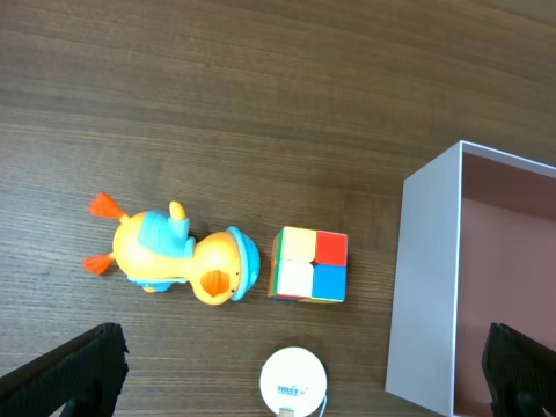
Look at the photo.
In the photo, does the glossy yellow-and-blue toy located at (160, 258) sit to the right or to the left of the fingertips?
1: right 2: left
2

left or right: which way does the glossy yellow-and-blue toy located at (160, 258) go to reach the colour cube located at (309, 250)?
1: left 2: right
2

